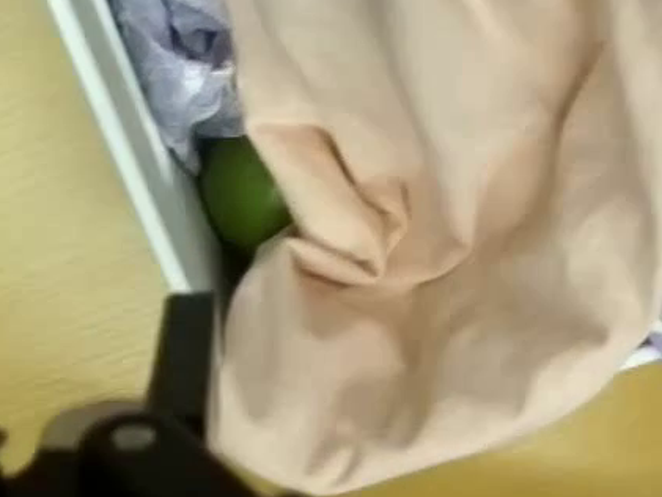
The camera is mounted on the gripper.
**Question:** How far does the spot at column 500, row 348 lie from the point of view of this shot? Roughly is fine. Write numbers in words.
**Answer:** fifteen inches

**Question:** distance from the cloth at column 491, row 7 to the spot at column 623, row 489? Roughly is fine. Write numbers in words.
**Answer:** thirteen inches

